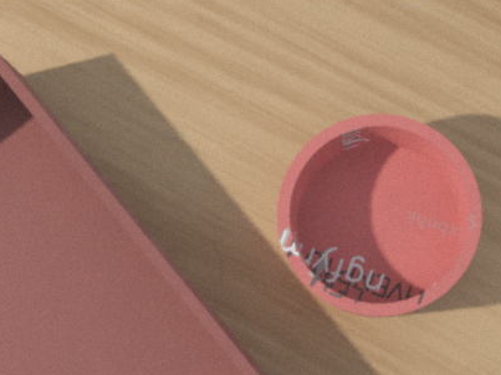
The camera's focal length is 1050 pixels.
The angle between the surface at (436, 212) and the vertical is 90 degrees.
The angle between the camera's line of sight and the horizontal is 78 degrees.
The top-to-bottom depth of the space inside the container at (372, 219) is 2.0 centimeters.
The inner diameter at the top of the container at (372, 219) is 5.3 centimeters.
